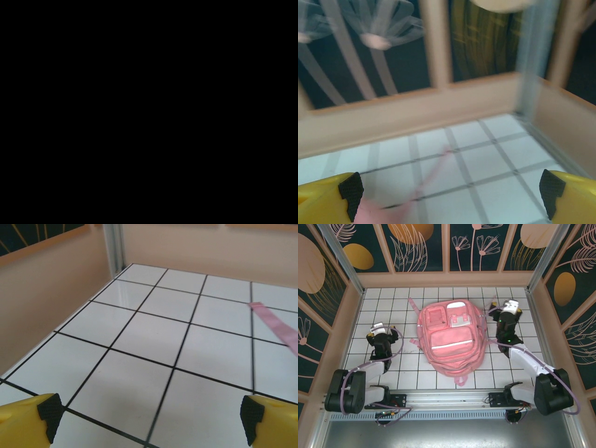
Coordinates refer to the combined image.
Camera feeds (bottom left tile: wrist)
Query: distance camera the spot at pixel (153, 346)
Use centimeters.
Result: 27.9 cm or so.
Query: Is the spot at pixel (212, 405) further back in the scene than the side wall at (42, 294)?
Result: No.
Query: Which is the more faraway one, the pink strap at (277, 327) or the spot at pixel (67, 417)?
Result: The pink strap at (277, 327) is further.
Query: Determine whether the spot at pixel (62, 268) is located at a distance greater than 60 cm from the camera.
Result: No.
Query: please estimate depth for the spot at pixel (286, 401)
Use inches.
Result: About 8.3 in.
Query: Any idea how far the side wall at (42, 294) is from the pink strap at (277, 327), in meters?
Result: My estimate is 0.402 m.
